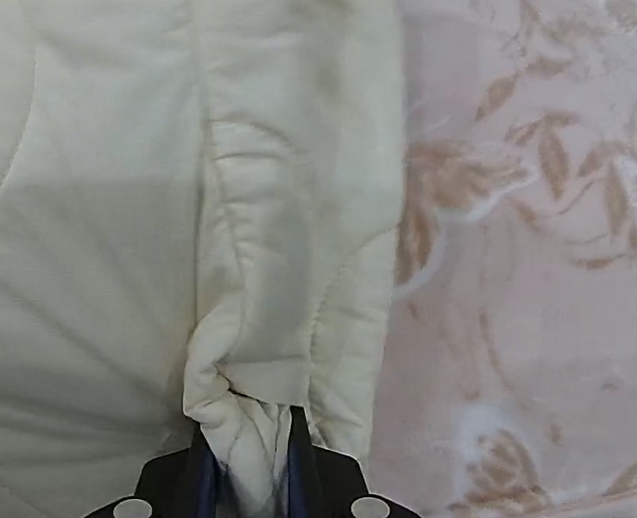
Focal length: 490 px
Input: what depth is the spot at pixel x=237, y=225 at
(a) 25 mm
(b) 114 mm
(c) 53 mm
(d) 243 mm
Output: (b) 114 mm
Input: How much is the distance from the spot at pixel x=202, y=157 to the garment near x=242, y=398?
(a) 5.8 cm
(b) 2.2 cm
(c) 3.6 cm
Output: (a) 5.8 cm
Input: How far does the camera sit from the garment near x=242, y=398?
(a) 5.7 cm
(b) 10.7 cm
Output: (b) 10.7 cm
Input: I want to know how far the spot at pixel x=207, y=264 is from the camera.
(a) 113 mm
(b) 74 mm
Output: (a) 113 mm
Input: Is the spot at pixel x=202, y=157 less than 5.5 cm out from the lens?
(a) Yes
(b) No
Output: (b) No
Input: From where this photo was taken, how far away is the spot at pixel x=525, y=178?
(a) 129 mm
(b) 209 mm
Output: (b) 209 mm
